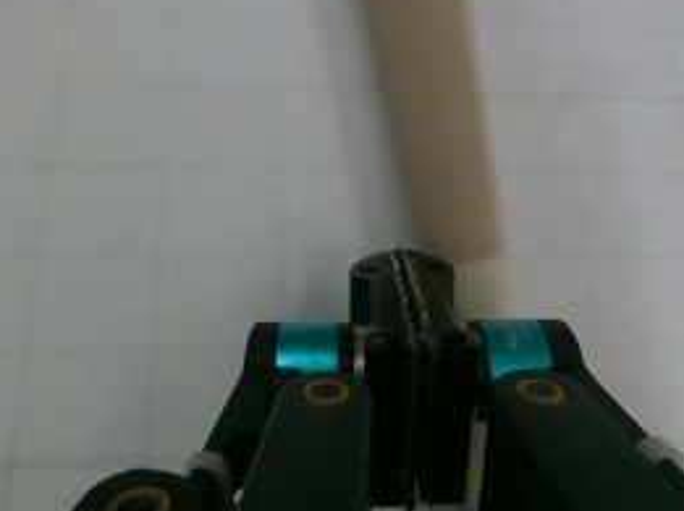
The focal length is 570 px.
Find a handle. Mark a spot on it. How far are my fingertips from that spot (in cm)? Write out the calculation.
Where the fingertips would meet: pixel (384, 312), depth ~ 11.2 cm
Handle: pixel (431, 95), depth ~ 13.0 cm
Ahead = object depth - fingertip depth = 13.0 - 11.2 = 1.8 cm
Right of the fingertips ~ 1.2 cm
Down from the fingertips ~ -4.8 cm
Total distance = sqrt(ahead**2 + right**2 + down**2) = sqrt(1.8**2 + 1.2**2 + (-4.8)**2) = 5.3 cm
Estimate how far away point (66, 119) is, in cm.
12.1
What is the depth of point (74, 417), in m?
0.103
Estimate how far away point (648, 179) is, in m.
0.128
